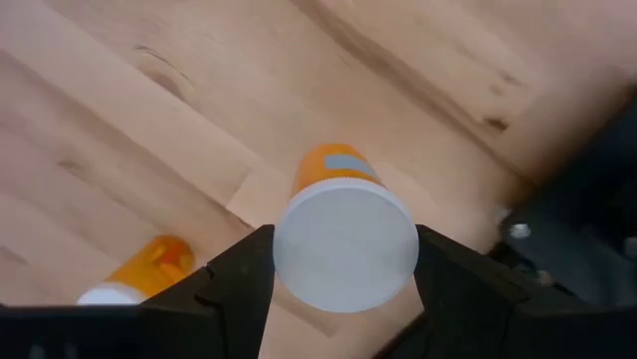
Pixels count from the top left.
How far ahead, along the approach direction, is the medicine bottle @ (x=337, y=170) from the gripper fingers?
1.3 centimeters
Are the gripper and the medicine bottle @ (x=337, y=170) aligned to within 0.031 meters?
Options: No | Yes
Yes
